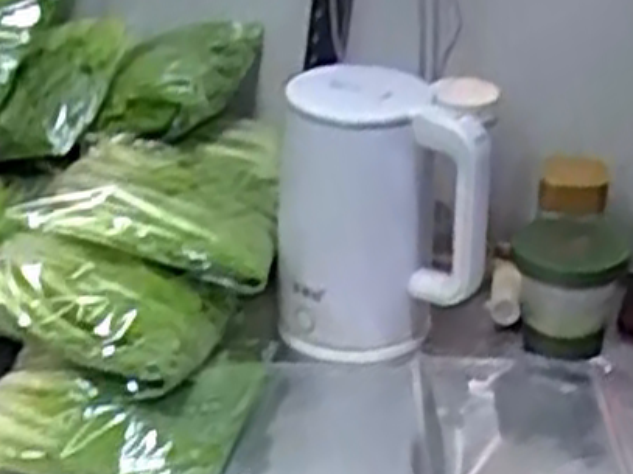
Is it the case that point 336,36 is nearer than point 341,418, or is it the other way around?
point 341,418

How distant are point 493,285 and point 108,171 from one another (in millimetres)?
375

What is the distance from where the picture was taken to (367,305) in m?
1.045

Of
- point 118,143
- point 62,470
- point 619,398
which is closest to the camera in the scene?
point 62,470

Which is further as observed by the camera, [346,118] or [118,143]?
[118,143]

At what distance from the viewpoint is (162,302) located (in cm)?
96.6

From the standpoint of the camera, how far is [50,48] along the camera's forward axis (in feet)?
3.857

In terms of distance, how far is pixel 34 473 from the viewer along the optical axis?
896mm

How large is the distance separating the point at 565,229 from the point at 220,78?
383 mm

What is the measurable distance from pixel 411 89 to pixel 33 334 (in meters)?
0.372

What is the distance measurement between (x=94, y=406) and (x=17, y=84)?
39.1cm

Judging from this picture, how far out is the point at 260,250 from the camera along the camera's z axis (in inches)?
39.80

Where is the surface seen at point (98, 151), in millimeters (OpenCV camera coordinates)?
(-201, -79, 1103)

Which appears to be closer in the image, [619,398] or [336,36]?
[619,398]

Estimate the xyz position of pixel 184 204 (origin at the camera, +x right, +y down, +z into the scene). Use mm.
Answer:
(-112, -28, 1012)

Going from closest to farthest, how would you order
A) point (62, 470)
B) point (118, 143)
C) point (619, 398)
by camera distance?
point (62, 470)
point (619, 398)
point (118, 143)

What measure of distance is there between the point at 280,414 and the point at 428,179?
24.4cm

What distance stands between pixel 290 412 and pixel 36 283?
0.762 feet

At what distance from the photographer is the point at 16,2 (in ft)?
3.962

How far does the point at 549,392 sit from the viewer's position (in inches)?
40.44

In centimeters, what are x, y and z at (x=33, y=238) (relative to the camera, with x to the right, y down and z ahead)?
(-23.1, 0.1, 97.6)

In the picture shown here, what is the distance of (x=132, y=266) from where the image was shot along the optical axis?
3.193 feet

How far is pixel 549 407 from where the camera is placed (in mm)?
1018
